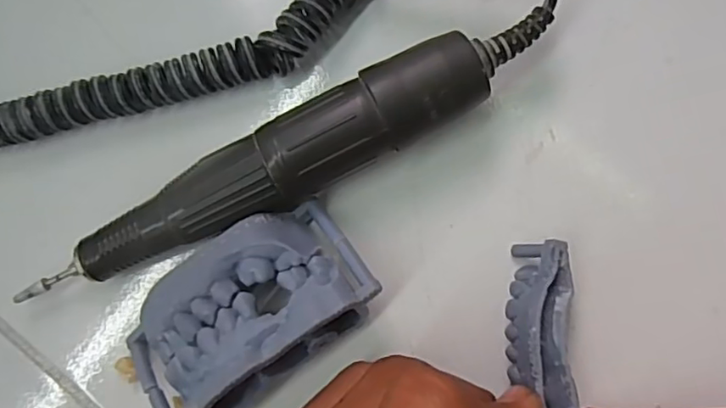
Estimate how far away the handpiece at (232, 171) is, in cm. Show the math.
Edges: (17, 302), (480, 48)
Real size ~ 17.4 cm
Size in the image = sqrt((480 - 17)**2 + (302 - 48)**2) = 528 px
Focal length ~ 580 px
Depth = focal length * real size / size in the image = 580 * 17.4 / 528 = 19.1 cm
